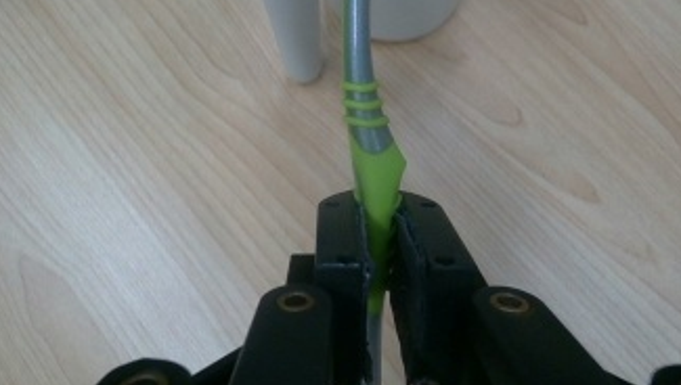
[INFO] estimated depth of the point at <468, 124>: 22.3 cm.
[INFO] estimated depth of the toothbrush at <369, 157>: 9.2 cm.
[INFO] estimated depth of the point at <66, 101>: 22.2 cm.
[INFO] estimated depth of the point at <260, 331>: 6.4 cm.
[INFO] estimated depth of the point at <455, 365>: 7.8 cm.
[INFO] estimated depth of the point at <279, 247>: 20.7 cm.
